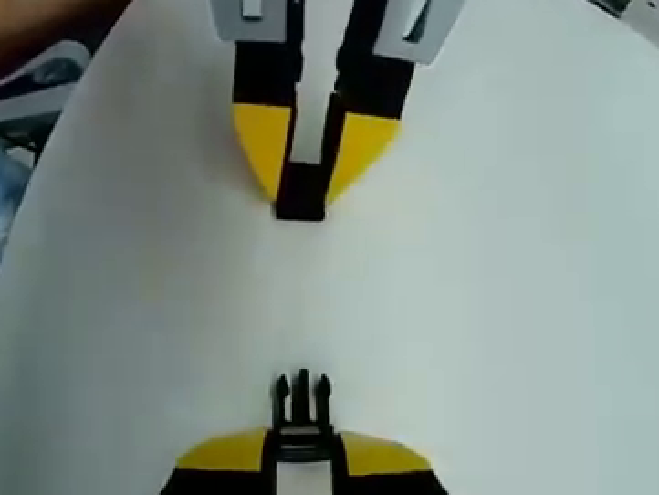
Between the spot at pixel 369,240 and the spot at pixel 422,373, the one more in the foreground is the spot at pixel 422,373.
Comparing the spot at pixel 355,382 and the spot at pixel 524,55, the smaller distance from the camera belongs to the spot at pixel 355,382.
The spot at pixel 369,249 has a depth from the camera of 155 mm.
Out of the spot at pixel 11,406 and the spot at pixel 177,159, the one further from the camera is the spot at pixel 177,159.
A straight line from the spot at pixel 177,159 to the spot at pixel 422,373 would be 136 mm long.
